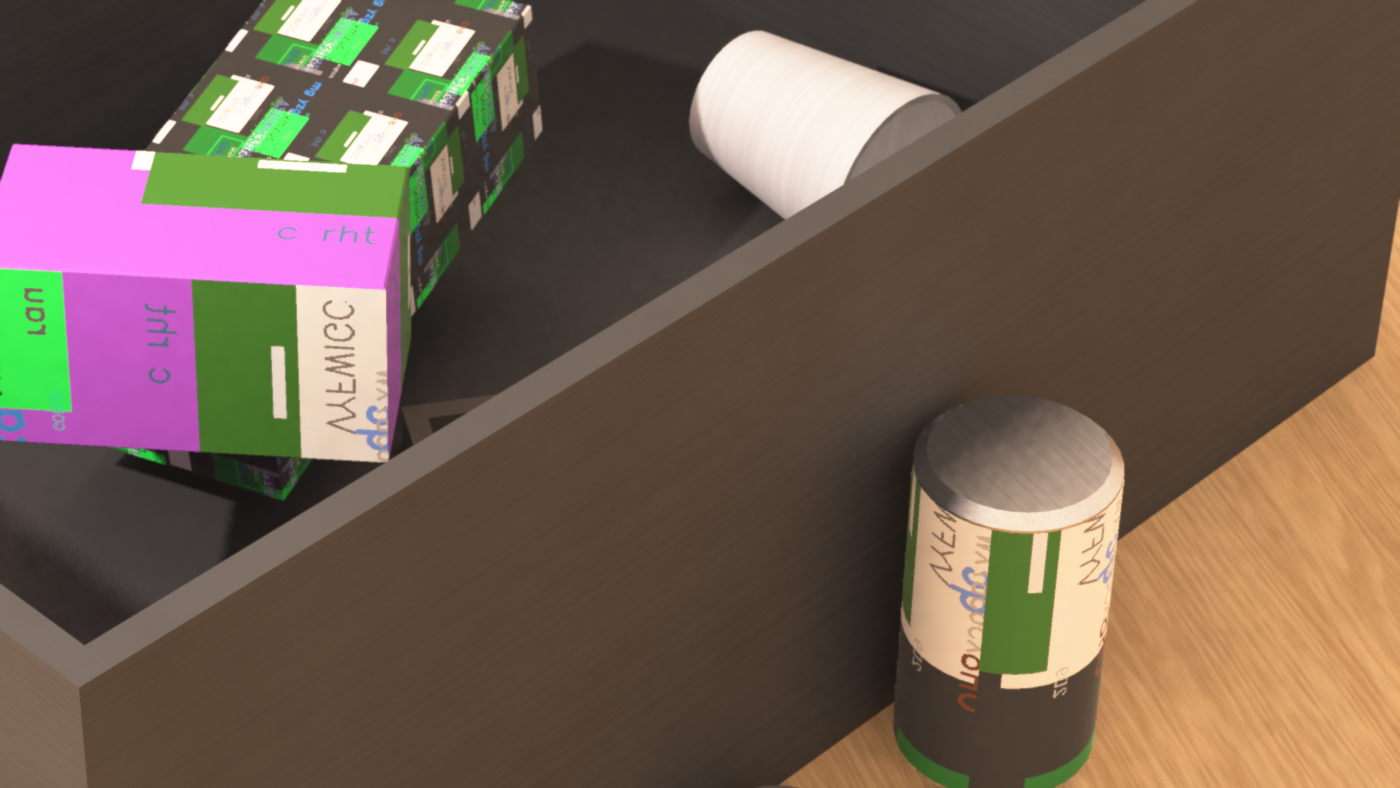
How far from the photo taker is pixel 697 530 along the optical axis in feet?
4.187

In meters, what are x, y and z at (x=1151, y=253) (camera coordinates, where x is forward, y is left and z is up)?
(1.408, -0.149, 0.046)

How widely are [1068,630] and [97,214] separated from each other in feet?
1.091

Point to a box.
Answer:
[203,302]

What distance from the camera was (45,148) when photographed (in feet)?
4.502

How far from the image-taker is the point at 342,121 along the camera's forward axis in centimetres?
148.3

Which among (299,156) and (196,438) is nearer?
(196,438)

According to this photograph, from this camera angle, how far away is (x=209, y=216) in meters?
1.345

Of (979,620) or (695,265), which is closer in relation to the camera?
(979,620)

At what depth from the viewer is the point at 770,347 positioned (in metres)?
1.260

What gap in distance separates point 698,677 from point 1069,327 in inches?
7.05

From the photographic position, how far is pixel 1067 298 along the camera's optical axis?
4.528 ft

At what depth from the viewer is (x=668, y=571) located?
1275 mm

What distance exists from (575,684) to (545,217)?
1.275ft

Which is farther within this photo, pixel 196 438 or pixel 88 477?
pixel 88 477

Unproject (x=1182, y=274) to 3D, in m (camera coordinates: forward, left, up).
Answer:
(1.431, -0.162, 0.040)

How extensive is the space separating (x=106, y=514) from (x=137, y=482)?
0.020 m

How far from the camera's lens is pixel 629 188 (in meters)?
1.637
